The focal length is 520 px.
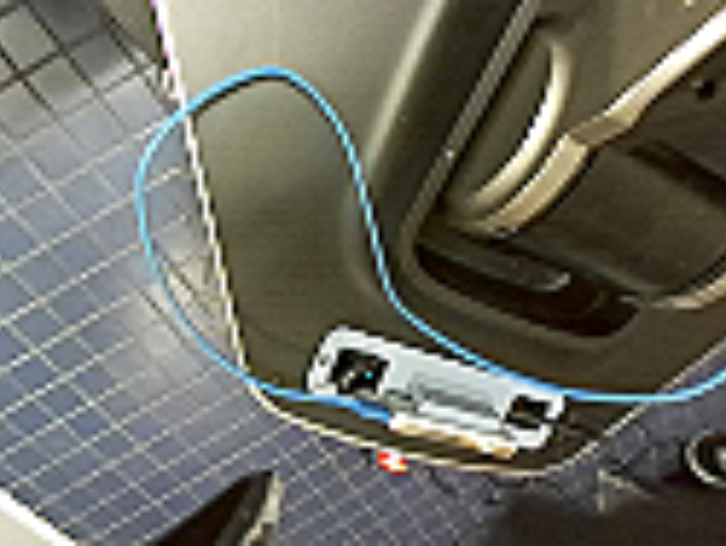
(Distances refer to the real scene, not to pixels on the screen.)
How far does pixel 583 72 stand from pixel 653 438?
1.025 m

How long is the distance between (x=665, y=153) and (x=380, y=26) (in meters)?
0.164

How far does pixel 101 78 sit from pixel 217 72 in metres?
0.334

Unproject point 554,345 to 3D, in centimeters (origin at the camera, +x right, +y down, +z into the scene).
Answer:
(14.9, 5.7, 40.8)

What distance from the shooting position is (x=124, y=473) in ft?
2.421

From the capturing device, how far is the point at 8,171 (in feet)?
1.786

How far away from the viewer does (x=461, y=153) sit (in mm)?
302

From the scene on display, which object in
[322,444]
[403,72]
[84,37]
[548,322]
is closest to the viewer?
[403,72]

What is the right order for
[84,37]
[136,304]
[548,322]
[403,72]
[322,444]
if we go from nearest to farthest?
[403,72], [548,322], [84,37], [136,304], [322,444]

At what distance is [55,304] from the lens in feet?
2.011

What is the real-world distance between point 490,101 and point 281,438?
64.1cm

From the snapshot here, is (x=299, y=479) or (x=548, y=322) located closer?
(x=548, y=322)

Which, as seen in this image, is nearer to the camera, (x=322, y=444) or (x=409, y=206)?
(x=409, y=206)

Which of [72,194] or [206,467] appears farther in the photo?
[206,467]

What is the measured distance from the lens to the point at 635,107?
237mm

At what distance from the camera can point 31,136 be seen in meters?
0.537

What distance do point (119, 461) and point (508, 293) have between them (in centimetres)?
62.2

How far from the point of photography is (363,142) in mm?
310

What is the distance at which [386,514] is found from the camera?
92.7cm

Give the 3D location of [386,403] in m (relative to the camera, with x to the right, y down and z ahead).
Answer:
(0.017, 0.096, 0.381)

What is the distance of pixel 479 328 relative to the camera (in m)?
0.383

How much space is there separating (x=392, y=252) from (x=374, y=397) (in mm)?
115

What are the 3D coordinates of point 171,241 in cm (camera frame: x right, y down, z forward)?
(-23.1, -3.8, 61.9)
